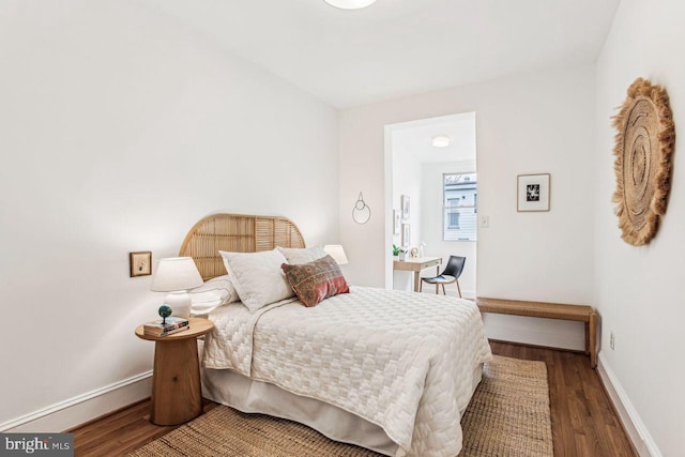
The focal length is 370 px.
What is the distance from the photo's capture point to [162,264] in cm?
224

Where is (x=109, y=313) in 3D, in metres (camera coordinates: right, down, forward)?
(-1.43, 0.52, 2.25)

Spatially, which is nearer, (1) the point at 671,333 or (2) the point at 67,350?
(1) the point at 671,333

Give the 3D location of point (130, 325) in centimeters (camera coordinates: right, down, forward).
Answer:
(-137, 63, 236)

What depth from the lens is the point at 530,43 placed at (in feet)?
9.82

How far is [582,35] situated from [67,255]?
390 cm

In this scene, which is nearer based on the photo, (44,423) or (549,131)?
(44,423)

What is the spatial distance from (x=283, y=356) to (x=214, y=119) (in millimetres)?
1925

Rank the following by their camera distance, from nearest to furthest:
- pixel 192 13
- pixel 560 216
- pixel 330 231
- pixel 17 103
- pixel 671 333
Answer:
1. pixel 671 333
2. pixel 17 103
3. pixel 192 13
4. pixel 560 216
5. pixel 330 231

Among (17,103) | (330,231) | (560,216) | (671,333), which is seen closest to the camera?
(671,333)

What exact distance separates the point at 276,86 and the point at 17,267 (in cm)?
255

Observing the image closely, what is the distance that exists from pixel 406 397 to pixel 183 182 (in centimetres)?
209

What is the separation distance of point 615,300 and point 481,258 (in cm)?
136

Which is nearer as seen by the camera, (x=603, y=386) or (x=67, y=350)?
(x=67, y=350)

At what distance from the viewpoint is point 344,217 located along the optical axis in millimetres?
4613

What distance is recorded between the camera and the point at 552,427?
2.10 m

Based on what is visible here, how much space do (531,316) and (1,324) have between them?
148 inches

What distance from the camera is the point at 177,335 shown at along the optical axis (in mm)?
2076

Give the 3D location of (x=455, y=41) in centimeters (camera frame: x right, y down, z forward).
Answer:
(90, -150, 294)

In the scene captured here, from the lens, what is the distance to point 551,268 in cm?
352

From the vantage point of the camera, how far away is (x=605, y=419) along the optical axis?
218 centimetres

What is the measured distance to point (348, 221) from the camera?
4.58 m

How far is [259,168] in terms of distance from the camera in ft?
11.1
